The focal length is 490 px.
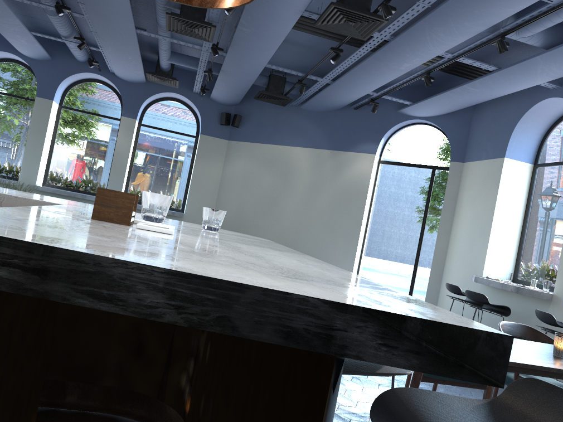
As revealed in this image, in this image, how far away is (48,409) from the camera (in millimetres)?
2602

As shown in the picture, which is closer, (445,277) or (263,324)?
(263,324)

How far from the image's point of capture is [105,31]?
7030mm

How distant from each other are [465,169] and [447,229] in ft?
3.25

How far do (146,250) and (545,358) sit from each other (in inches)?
98.8

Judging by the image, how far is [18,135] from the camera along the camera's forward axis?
9954 millimetres

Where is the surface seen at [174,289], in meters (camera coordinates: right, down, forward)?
(-0.23, 0.16, 1.04)

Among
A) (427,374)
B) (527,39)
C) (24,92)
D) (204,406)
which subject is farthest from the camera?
(24,92)

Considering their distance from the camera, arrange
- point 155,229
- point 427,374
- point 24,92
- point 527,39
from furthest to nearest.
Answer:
point 24,92 > point 527,39 > point 427,374 > point 155,229

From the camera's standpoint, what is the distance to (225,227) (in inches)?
399

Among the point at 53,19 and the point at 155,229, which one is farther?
the point at 53,19

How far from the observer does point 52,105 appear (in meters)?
9.64

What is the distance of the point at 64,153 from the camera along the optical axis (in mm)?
10153

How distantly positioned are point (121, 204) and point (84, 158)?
9.50 m

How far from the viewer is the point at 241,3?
7.90ft

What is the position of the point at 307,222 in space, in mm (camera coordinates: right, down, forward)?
(479, 217, 9149)

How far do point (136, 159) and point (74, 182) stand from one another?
4.37 ft

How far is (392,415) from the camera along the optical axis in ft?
3.71

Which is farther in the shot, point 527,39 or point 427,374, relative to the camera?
point 527,39

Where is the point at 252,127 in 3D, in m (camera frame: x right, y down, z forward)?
(-0.60, -1.71, 10.10)

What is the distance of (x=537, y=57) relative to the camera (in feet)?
17.3

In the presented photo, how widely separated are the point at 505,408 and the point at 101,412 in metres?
2.20

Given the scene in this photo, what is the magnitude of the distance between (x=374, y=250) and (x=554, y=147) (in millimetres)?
3224
